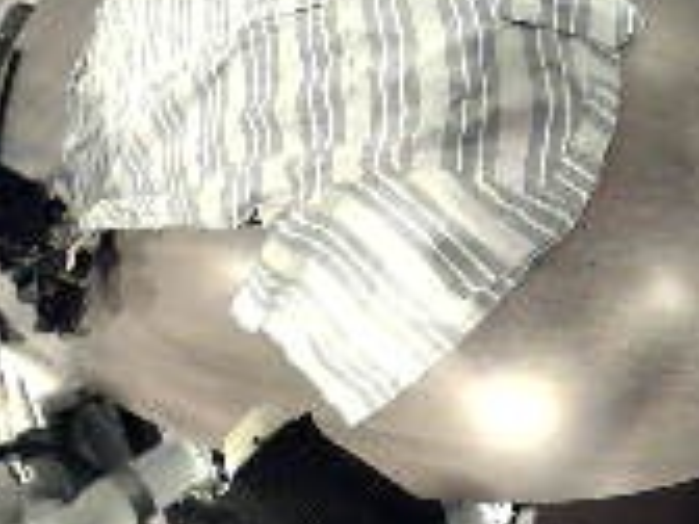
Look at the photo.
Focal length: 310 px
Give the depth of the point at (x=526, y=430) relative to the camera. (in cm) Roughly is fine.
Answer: 21 centimeters
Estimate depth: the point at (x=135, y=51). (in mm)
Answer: 334 millimeters
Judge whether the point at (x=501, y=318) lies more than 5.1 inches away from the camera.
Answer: Yes
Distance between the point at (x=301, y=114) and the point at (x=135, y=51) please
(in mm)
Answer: 321 millimeters
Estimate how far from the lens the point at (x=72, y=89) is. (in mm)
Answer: 408 millimeters
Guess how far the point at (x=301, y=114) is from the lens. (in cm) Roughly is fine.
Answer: 25 centimeters
